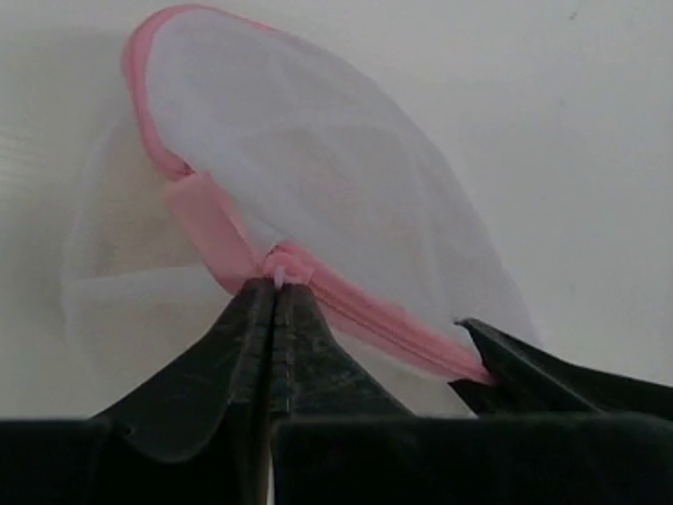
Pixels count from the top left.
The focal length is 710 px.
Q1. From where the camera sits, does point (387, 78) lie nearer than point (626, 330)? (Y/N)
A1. Y

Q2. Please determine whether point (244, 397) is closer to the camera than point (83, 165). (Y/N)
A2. Y

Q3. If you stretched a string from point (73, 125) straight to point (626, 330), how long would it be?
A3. about 33.1 centimeters

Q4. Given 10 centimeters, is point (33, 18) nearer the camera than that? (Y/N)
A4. N

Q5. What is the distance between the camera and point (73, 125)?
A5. about 28.0 centimeters

